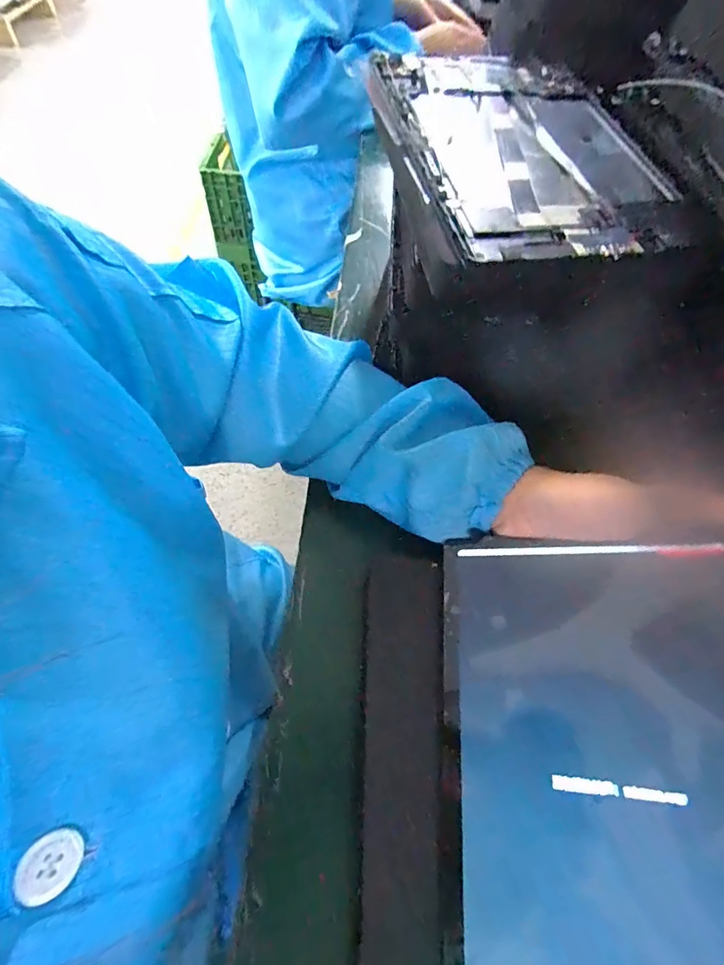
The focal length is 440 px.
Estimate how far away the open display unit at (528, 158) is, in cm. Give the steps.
Endpoints: (370, 60), (689, 242)
Real size: about 24.1 cm
Size in pixels = sqrt((689 - 370)^2 + (242 - 60)^2) = 367 px
Depth = focal length * real size / size in pixels = 440 * 24.1 / 367 = 28.9 cm
